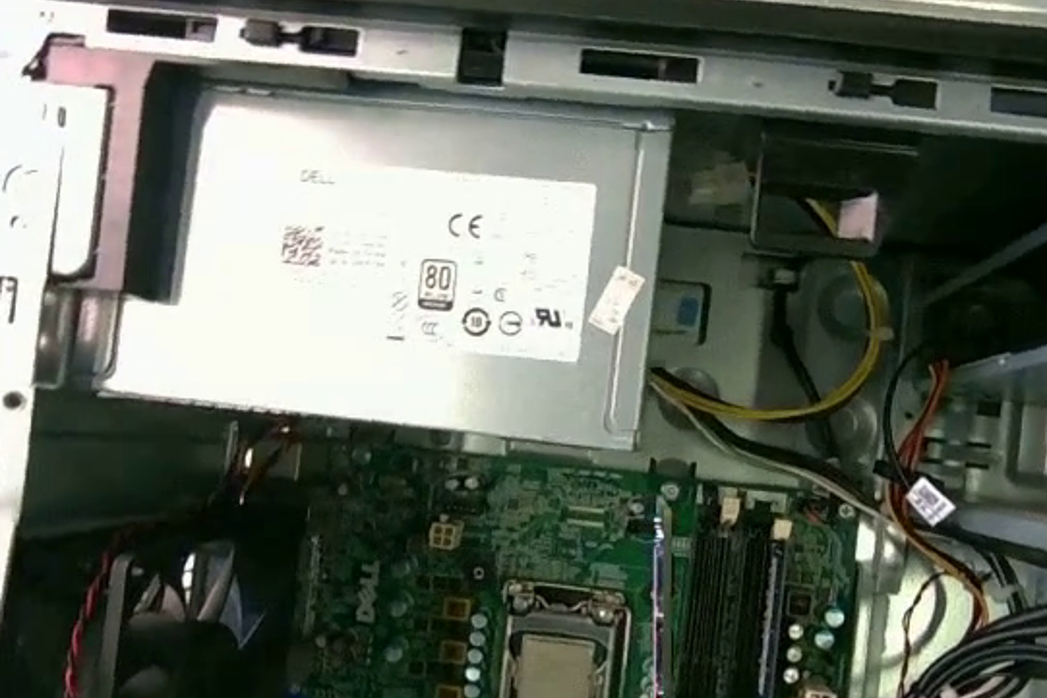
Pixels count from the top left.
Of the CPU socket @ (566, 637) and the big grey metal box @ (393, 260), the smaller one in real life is the CPU socket.
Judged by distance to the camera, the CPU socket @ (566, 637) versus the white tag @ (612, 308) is farther.
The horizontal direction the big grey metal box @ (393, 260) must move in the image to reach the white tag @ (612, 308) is right.
